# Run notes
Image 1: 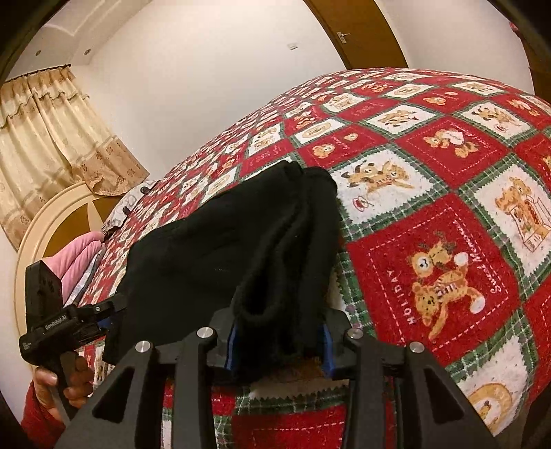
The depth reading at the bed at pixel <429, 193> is 0.123 metres.
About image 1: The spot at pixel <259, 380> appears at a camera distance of 0.108 metres.
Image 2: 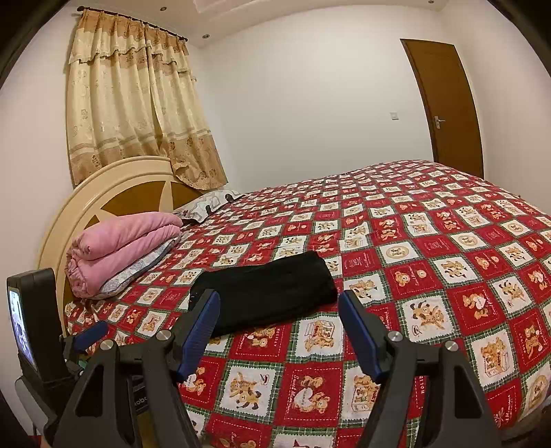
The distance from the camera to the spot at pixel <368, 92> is 1.836 metres.
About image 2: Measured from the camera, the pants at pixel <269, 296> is 0.364 metres away.
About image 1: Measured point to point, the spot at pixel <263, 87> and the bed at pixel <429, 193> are 2.364 metres apart.
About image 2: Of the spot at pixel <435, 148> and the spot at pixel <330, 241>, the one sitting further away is the spot at pixel <435, 148>.
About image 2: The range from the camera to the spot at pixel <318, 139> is 2.197 metres.
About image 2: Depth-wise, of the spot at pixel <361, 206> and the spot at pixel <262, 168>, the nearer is the spot at pixel <361, 206>.
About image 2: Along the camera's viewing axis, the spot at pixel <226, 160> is 2.466 metres out.
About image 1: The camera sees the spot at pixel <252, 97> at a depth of 1.916 metres.
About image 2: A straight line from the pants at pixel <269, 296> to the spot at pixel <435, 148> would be 2.720 metres long.
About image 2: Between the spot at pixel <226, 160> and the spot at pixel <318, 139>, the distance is 1.154 metres.
